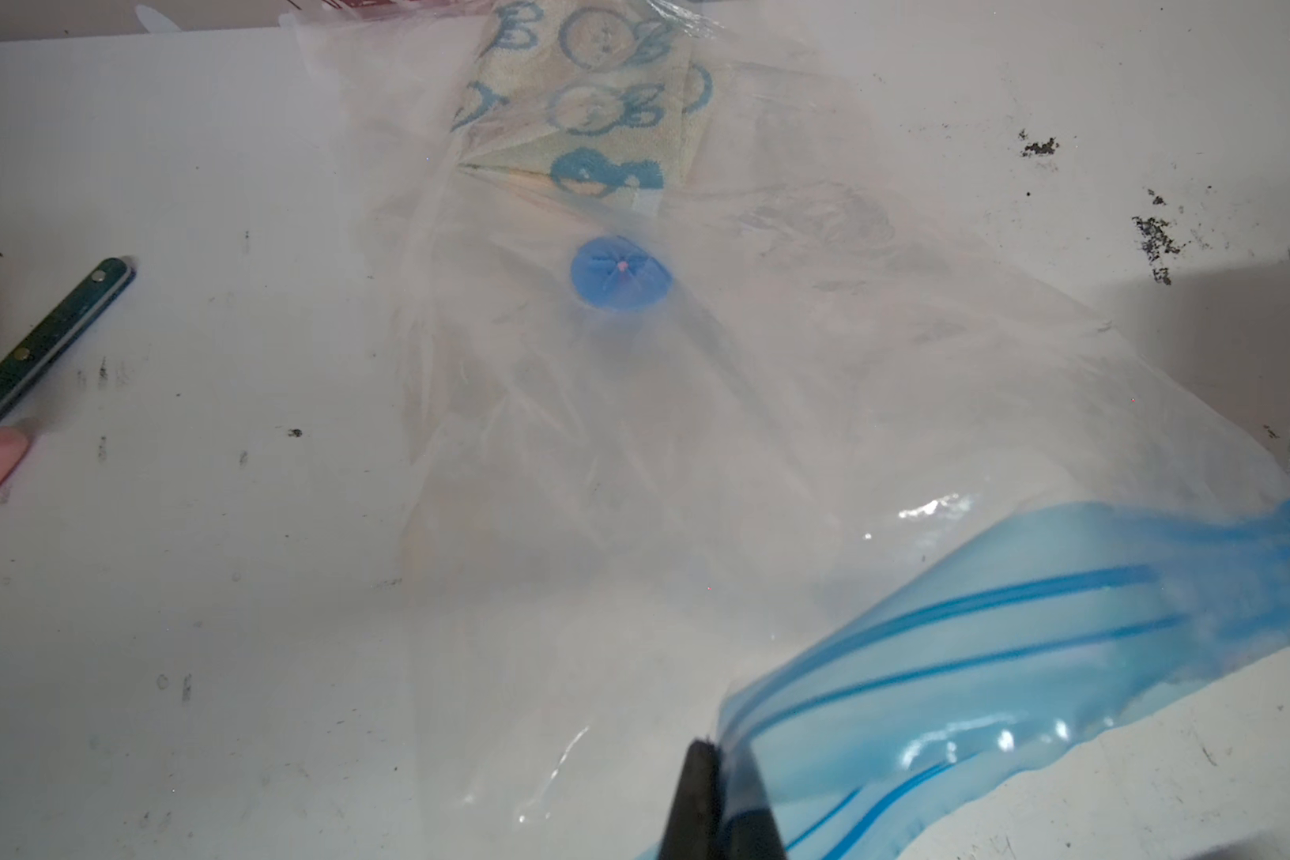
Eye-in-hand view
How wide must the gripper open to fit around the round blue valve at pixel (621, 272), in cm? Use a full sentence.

The round blue valve at pixel (621, 272) has a width of 5.2 cm.

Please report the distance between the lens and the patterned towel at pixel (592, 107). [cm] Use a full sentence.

The distance between the camera and the patterned towel at pixel (592, 107) comes out to 33.0 cm.

